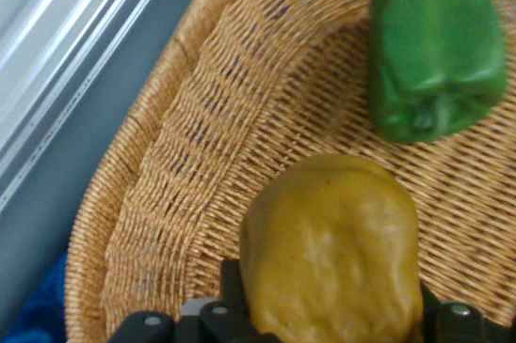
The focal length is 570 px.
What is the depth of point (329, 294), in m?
0.140
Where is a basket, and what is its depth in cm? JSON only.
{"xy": [254, 87], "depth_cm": 34.2}
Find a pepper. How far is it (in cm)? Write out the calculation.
Position in the image: (330, 271)
Edges: (240, 267), (417, 264)
Apparent size = sqrt((417 - 240)**2 + (267 - 264)**2) = 177 px
Real size ~ 4.5 cm
Distance = focal length * real size / apparent size = 570 * 4.5 / 177 = 14.5 cm
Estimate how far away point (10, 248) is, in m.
0.566
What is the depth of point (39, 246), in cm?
61.2
